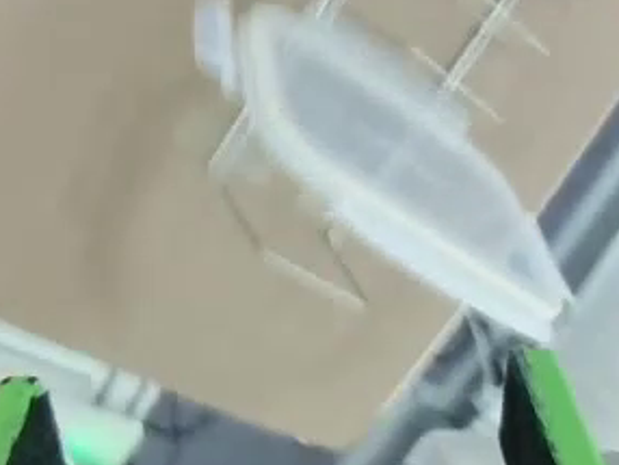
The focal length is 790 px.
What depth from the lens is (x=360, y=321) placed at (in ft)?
1.652

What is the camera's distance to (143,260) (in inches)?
17.41

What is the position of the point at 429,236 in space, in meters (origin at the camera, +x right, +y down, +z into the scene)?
(0.048, 0.002, 0.311)

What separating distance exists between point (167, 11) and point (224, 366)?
221mm

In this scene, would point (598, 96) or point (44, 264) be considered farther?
point (598, 96)

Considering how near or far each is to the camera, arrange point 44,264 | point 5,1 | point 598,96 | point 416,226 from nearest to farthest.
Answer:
point 416,226
point 5,1
point 44,264
point 598,96

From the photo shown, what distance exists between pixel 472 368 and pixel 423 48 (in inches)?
55.93

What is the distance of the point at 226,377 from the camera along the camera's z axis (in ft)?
1.615

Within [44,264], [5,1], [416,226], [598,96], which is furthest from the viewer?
[598,96]

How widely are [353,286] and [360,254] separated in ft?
0.073

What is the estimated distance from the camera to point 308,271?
47.8 centimetres

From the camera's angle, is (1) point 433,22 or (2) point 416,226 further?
(1) point 433,22

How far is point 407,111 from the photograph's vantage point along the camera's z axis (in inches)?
17.75

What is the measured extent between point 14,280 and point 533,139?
0.329 meters

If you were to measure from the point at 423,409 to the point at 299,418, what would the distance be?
1316 mm

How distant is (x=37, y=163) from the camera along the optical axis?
401 millimetres

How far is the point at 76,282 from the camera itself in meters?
0.435

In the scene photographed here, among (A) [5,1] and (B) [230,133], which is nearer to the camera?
(A) [5,1]

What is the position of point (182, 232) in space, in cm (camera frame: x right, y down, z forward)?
(-7.2, 0.0, 44.3)

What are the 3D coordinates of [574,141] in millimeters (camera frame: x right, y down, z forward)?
(176, -60, 499)

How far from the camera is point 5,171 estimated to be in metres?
0.397

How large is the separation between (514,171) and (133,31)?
0.255 meters

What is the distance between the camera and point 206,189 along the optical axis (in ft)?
1.432
